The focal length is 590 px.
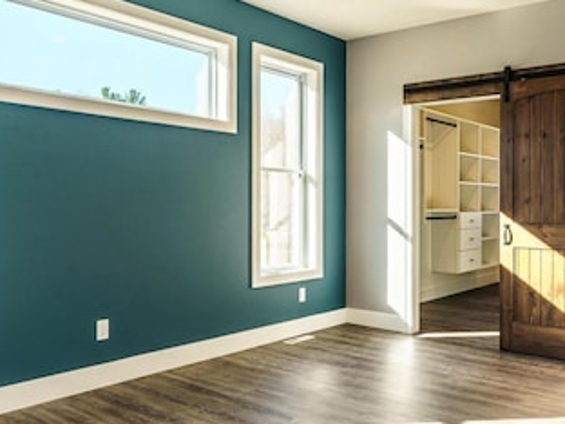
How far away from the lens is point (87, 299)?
4.06 metres

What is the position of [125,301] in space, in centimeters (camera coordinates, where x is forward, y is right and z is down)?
(428, -109, 62)

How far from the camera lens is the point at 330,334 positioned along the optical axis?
5.65m

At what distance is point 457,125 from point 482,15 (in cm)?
249

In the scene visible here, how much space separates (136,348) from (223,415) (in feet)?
3.59

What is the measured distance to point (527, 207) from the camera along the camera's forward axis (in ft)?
15.7

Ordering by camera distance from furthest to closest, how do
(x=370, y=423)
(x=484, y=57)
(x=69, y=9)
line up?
(x=484, y=57) > (x=69, y=9) > (x=370, y=423)

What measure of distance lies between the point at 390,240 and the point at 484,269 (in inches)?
126

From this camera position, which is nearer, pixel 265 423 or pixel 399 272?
pixel 265 423

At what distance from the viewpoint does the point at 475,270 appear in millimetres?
8148

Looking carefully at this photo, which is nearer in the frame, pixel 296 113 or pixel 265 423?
pixel 265 423

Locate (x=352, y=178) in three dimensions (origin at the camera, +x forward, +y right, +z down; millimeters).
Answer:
(6092, 738, -353)

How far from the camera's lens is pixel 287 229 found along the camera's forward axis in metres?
5.73

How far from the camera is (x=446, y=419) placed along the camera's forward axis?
11.1 feet

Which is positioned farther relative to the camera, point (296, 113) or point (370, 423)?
point (296, 113)

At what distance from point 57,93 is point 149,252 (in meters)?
1.28

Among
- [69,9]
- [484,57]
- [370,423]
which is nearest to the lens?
[370,423]

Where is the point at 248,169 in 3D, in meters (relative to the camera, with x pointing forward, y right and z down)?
(5.11, -0.28, -0.37)

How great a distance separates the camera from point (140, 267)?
14.3 feet

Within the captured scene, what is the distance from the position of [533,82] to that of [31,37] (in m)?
3.78

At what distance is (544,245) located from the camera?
4.69m

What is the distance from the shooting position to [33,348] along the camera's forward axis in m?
3.78

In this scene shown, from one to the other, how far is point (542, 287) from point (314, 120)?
2614mm
